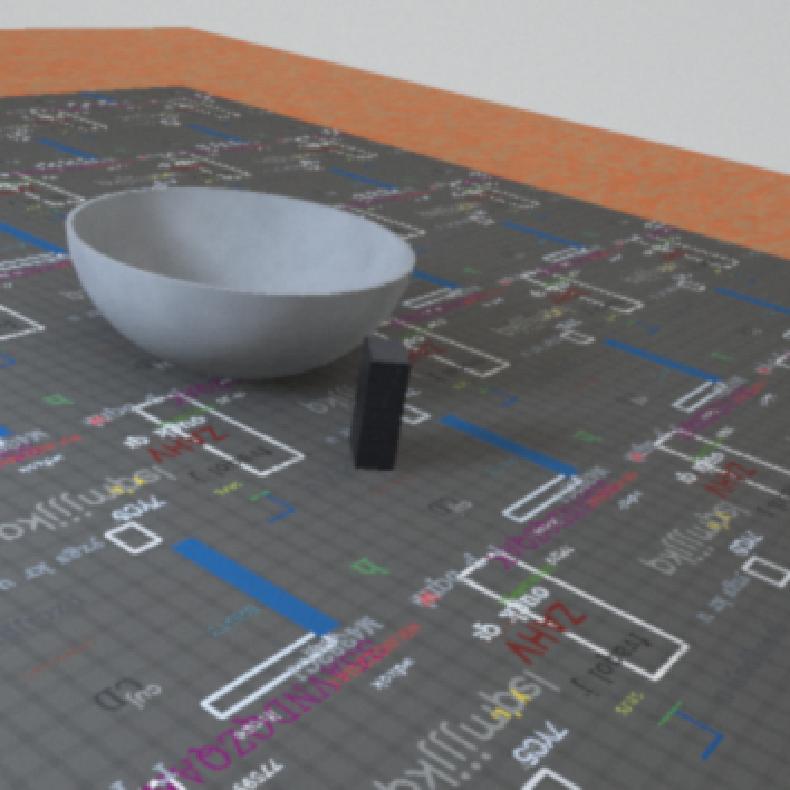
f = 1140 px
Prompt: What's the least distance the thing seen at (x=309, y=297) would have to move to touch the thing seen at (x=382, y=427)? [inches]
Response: 1.0 inches

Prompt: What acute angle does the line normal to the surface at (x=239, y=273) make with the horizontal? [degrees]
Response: 43 deg

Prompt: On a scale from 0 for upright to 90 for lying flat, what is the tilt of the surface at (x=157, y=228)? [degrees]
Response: 22 deg

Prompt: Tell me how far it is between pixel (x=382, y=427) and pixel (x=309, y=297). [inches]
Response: 2.9 inches

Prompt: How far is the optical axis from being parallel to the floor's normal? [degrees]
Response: 67 deg

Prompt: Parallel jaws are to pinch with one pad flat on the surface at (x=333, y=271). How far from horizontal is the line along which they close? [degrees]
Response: 32 deg

